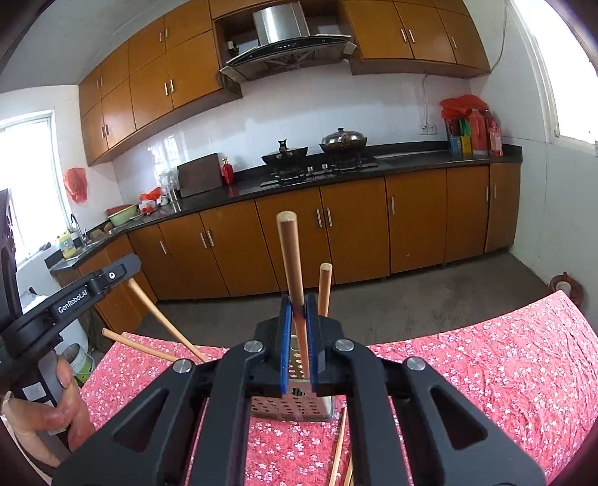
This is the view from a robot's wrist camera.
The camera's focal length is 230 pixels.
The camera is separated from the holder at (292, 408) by 25.0 cm.
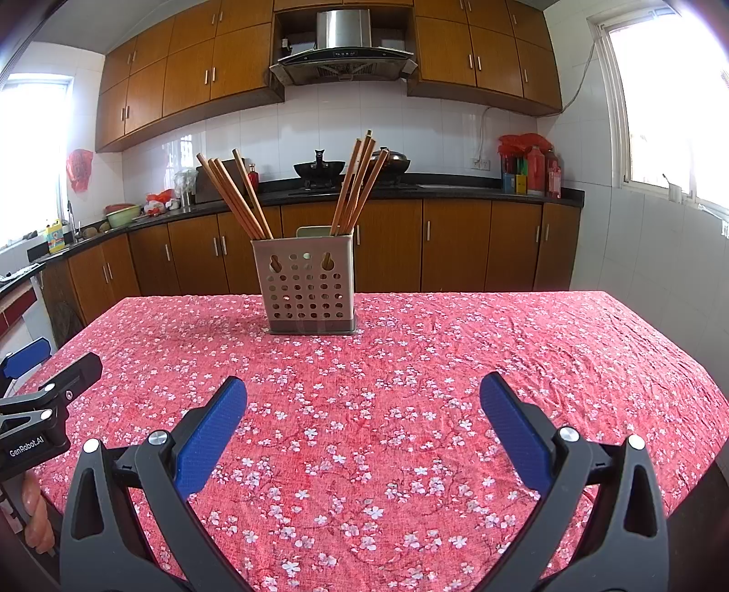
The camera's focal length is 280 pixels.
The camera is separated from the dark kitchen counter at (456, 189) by 154.9 cm.
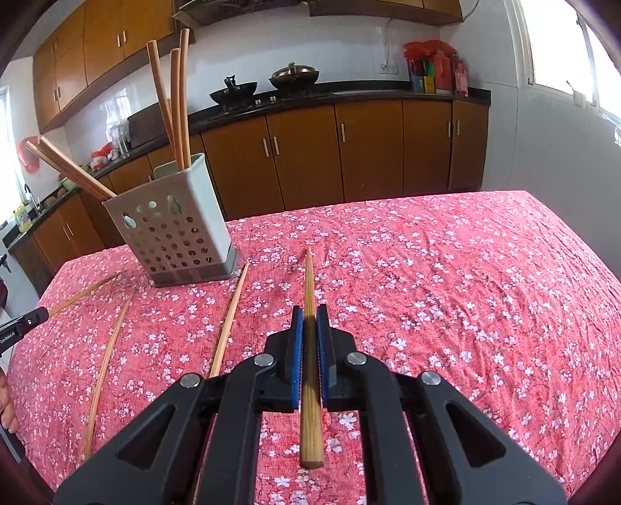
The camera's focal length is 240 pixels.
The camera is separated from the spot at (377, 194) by 150.8 cm.
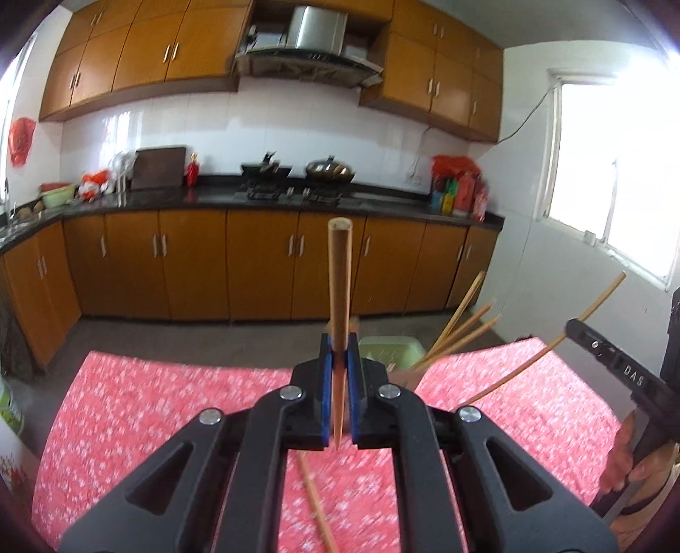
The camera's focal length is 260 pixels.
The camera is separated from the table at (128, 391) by 31.0 cm.
